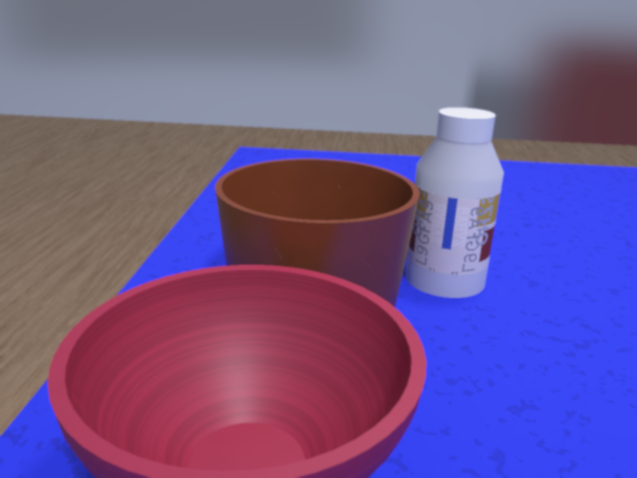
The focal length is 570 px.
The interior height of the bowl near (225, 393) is 2.0 inches.
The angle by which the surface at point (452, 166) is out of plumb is 29 degrees.
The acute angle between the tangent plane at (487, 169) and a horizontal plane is 61 degrees.
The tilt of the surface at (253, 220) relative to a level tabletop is 85 degrees.
